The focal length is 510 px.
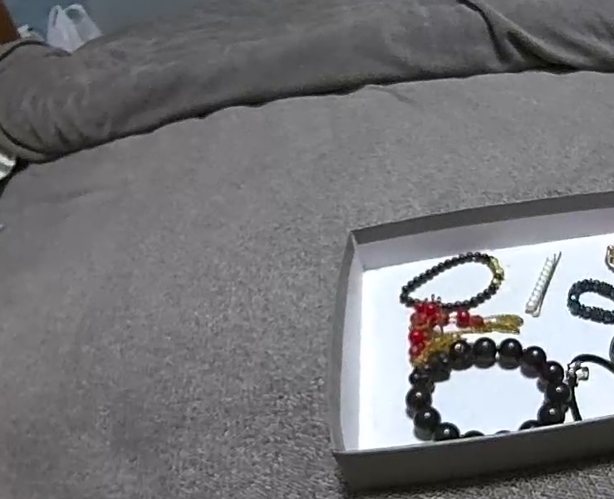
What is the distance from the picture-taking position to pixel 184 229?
1.682 feet

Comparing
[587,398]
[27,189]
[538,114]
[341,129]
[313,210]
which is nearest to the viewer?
[587,398]

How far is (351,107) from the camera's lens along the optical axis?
683 mm

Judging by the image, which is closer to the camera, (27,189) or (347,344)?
(347,344)

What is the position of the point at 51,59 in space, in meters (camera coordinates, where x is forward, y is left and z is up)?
(1.065, 0.629, 0.478)

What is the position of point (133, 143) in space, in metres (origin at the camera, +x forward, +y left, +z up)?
(0.824, 0.297, 0.187)

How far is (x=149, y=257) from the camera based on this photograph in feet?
1.602

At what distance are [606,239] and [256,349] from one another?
0.262 meters

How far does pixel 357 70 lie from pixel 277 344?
0.538 m

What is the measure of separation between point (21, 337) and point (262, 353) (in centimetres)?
28.6

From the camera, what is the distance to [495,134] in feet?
1.713

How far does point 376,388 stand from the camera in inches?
11.00

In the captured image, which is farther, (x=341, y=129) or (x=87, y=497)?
(x=341, y=129)

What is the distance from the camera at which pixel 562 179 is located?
0.411 metres

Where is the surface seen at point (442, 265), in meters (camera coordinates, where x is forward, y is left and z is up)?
(0.352, -0.095, -0.010)

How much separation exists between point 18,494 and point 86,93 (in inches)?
31.67

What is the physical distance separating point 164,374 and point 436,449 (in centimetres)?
21.3

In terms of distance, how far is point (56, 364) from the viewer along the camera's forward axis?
0.396 meters

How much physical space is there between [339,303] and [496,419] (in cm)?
11.7

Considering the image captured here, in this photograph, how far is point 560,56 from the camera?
2.166 feet

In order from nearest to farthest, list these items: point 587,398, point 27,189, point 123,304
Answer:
point 587,398 → point 123,304 → point 27,189

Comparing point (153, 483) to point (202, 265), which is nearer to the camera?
point (153, 483)

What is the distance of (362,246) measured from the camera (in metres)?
0.370
